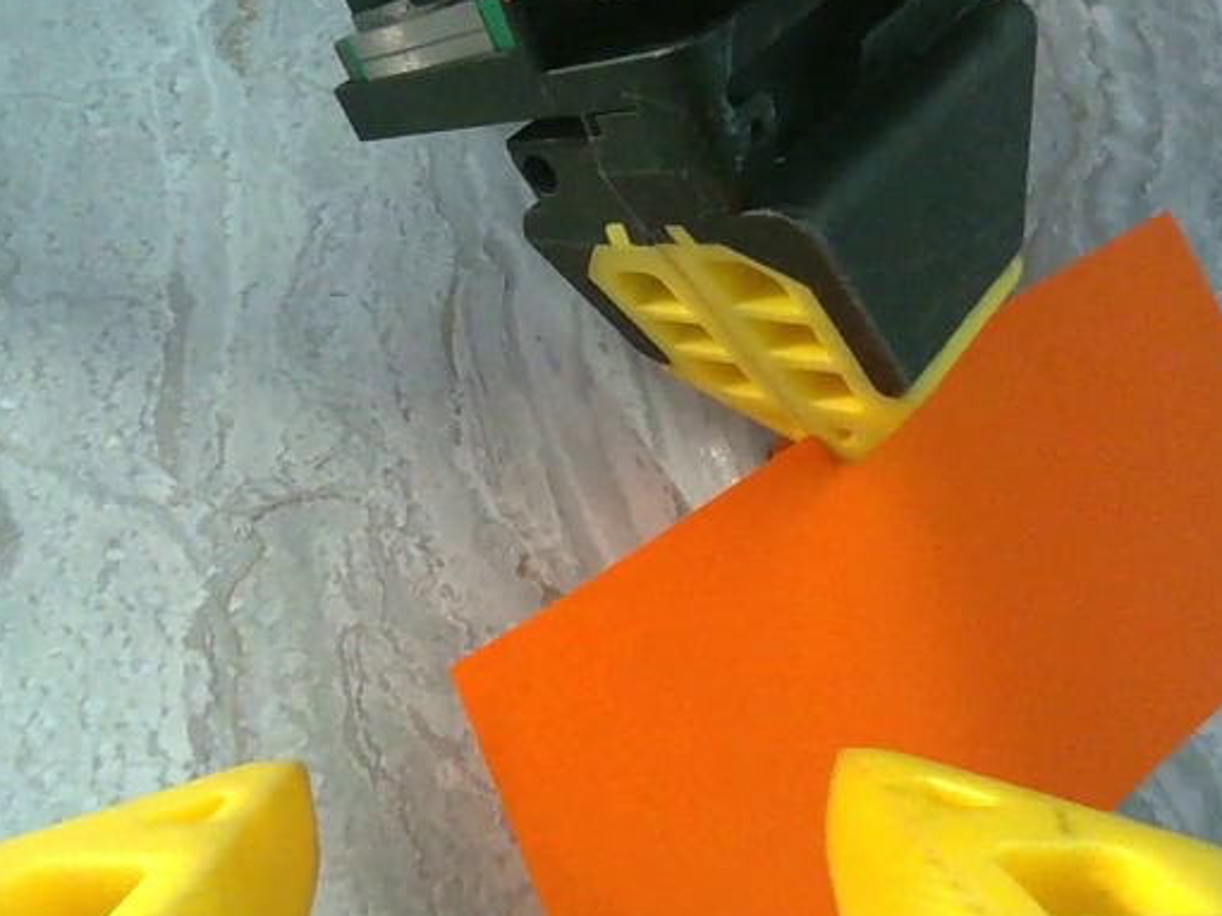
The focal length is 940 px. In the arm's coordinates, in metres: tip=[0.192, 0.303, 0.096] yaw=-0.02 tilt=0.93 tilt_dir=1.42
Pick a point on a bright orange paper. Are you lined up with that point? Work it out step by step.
Bright orange paper: pixel (1024, 596)
Where the gripper would land if lowered vertically: (524, 835)
Offset right in the picture ~ 0.096 m
Offset up in the picture ~ 0.043 m
Picture right, in the arm's axes = (cos(yaw), sin(yaw)) = (cos(-0.02), sin(-0.02)) = (1.000, -0.020)
Picture up, in the arm's axes = (-sin(yaw), cos(yaw)) = (0.020, 1.000)
Move = offset right * picture right + offset up * picture up = 0.096 * (1.000, -0.020) + 0.043 * (0.020, 1.000) = (0.097, 0.041) m
Target = tip + move = (0.192, 0.303) + (0.097, 0.041) = (0.289, 0.344) m
Distance to move = sqrt(0.097**2 + 0.041**2) = 0.105 m
Lined up (within 0.02 m)? 0.105 >= 0.02, so no
